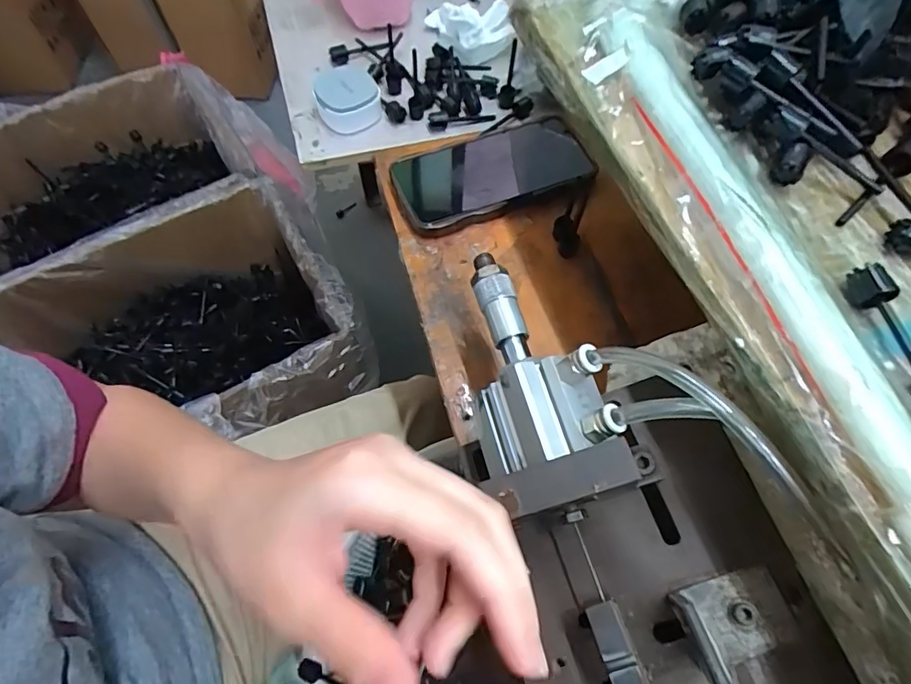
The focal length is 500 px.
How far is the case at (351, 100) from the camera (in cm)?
44.7
